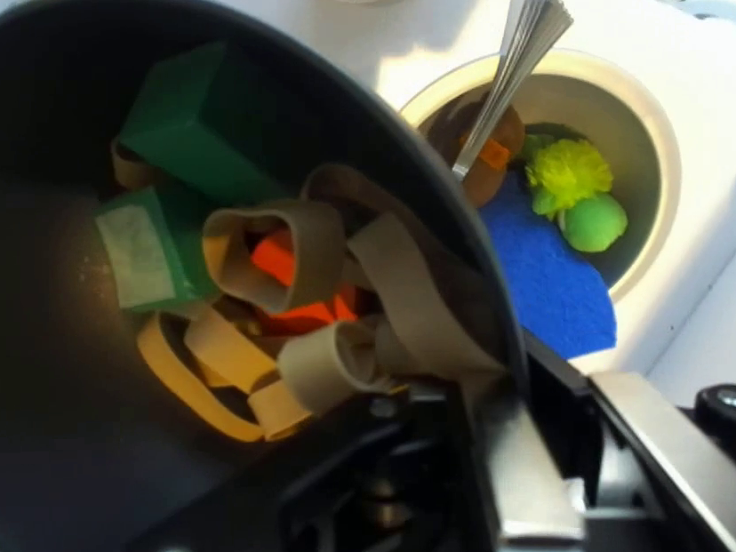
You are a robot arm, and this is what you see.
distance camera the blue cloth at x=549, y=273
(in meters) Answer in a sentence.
In this image, the depth of the blue cloth at x=549, y=273 is roughly 0.344 m.
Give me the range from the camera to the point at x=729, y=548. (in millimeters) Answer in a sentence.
The distance from the camera to the point at x=729, y=548 is 71 mm.
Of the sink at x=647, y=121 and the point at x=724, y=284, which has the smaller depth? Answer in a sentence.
From the camera's viewpoint, the closer of the sink at x=647, y=121 and the point at x=724, y=284 is the sink at x=647, y=121.
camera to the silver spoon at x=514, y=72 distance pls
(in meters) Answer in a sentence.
The distance from the camera to the silver spoon at x=514, y=72 is 0.279 m.
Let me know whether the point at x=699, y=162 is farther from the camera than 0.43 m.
nope
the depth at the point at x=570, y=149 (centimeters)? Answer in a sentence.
Relative to the camera, the point at x=570, y=149 sits at a depth of 34.1 cm.
